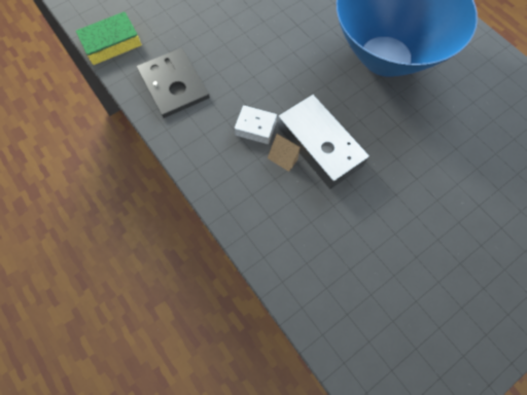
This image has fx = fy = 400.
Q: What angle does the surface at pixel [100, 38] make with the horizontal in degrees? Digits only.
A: 0
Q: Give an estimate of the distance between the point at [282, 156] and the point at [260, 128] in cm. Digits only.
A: 7.1
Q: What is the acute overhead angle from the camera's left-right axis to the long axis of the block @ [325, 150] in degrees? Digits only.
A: 54
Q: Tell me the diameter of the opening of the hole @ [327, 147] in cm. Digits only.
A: 2.4
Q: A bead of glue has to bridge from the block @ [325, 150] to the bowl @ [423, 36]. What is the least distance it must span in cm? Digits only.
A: 10.4
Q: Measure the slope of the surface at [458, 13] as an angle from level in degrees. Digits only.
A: 64
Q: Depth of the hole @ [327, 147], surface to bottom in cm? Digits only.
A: 1.6
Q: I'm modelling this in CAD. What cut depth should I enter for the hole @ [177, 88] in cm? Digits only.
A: 1.2
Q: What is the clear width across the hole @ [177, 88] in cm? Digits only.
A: 3.4
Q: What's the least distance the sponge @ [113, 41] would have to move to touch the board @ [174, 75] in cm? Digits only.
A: 5.5
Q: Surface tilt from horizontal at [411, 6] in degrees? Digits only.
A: 57
